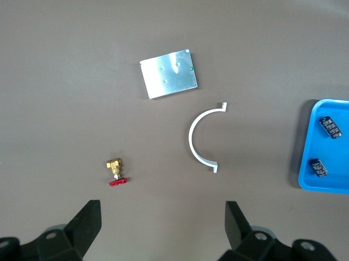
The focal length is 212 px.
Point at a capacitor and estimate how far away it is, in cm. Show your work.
Position in the image: (330, 126)
Edges: (322, 117), (338, 137)
Span in pixels = sqrt((338 - 322)^2 + (137 - 117)^2) = 26 px
True span ≈ 6.9 cm
Depth = focal length * true span / span in pixels = 212 * 6.9 / 26 = 56.3 cm
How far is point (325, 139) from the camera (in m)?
0.61
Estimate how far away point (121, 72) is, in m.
0.58
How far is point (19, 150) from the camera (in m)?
0.61
